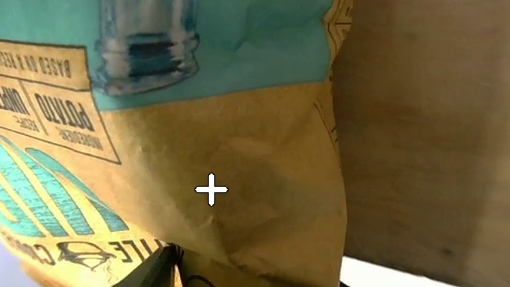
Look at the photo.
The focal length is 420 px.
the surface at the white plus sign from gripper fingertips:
0.065 metres.
